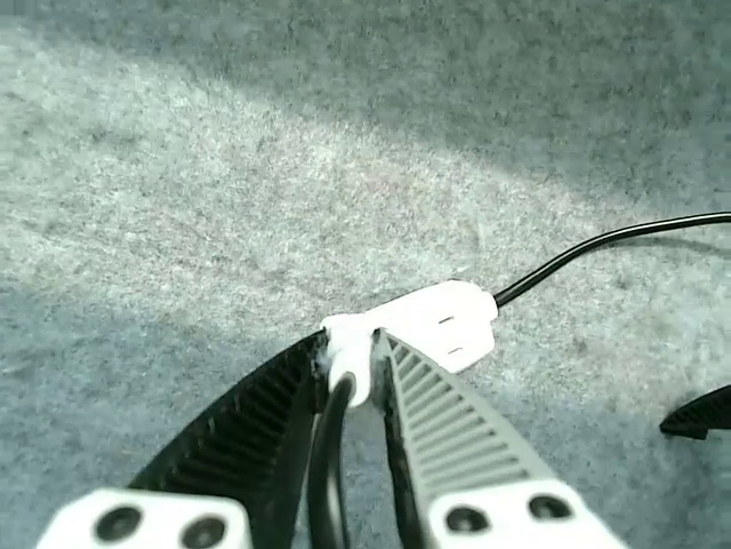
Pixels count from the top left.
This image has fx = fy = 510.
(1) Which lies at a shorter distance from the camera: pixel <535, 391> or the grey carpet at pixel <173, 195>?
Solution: the grey carpet at pixel <173, 195>
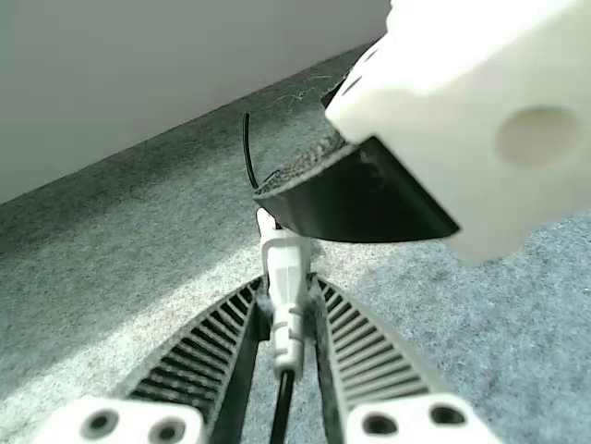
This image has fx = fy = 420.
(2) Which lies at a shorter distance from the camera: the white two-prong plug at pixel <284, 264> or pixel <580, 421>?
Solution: the white two-prong plug at pixel <284, 264>
